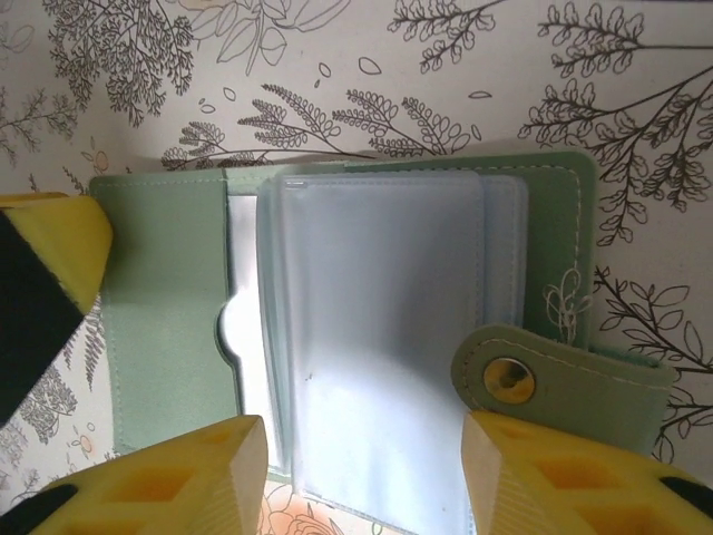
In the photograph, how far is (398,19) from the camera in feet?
0.335

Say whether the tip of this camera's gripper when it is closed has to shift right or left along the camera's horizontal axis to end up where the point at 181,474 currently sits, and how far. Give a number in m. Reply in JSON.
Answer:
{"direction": "left", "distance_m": 0.030}

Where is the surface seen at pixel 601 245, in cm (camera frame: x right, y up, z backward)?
(5.0, 0.4, -9.0)

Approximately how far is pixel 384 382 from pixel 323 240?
1.63 inches

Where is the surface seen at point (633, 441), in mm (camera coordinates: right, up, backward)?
(50, -32, -78)

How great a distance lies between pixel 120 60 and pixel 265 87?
0.221ft

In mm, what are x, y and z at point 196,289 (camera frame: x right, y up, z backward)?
(-55, -7, -146)

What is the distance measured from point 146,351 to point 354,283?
0.099 meters

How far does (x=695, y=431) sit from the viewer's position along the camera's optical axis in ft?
0.288

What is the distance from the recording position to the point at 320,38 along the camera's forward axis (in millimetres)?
113

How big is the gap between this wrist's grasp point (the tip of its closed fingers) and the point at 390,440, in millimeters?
29

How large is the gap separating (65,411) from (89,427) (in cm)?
2.2

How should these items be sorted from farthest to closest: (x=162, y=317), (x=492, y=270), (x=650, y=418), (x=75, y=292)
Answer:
1. (x=162, y=317)
2. (x=75, y=292)
3. (x=492, y=270)
4. (x=650, y=418)

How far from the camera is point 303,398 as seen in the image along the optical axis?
13.1 cm

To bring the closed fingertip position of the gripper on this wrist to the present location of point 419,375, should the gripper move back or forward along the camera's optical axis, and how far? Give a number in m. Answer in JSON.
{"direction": "forward", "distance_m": 0.017}

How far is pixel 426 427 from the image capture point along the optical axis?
0.370ft

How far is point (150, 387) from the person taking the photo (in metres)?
0.167

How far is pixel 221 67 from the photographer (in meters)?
0.131

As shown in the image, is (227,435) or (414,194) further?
(414,194)

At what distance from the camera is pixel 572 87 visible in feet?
0.287

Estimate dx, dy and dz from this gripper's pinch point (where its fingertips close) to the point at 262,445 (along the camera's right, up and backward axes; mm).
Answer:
(-22, -2, 3)

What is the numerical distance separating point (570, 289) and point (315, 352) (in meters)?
0.069

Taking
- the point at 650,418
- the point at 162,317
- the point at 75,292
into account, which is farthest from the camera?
the point at 162,317

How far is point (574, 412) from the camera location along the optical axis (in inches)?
3.24

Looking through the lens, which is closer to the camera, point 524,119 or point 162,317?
point 524,119

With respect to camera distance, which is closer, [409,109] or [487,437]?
[487,437]
